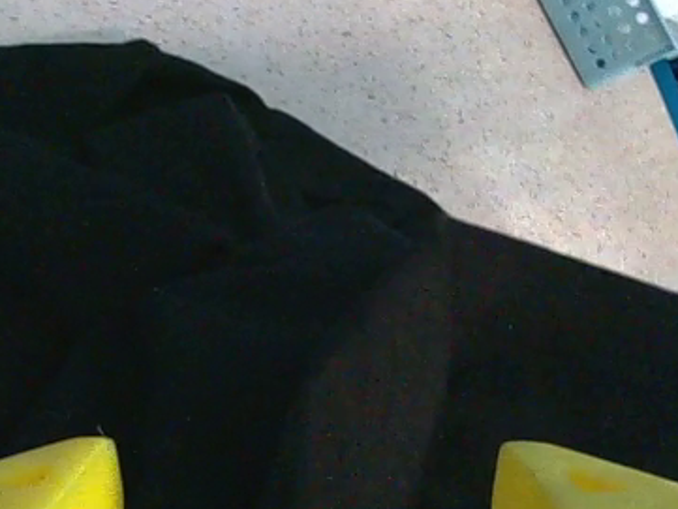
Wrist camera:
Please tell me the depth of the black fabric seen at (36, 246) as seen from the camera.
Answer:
24.4 centimetres
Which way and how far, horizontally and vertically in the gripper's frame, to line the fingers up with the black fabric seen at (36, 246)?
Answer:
9.1 centimetres left, 4.9 centimetres down
